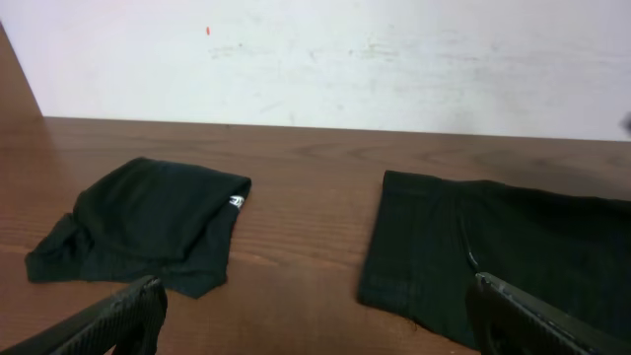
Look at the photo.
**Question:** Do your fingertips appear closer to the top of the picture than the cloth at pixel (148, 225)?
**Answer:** no

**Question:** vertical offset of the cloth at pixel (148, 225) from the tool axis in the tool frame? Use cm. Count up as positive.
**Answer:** -11.5

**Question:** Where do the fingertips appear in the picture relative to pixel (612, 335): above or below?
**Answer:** above

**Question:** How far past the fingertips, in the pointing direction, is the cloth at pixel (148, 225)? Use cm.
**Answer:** 20.0

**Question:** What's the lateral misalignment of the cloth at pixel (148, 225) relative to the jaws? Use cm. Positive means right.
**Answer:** -17.4

